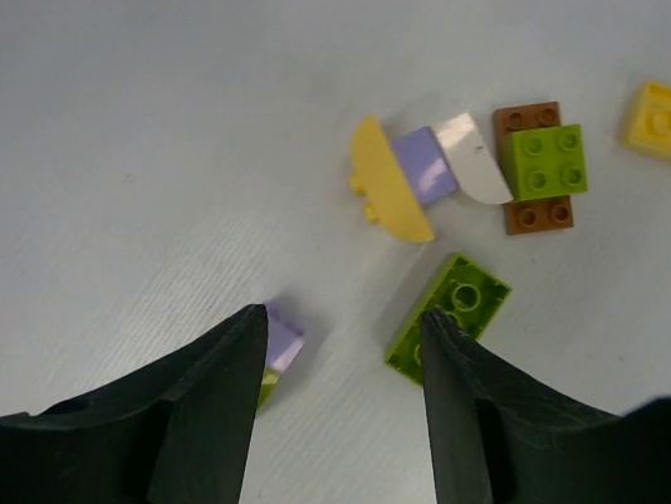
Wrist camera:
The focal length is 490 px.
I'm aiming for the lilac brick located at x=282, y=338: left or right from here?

left

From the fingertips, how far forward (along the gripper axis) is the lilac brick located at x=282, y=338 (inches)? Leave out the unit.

1.2

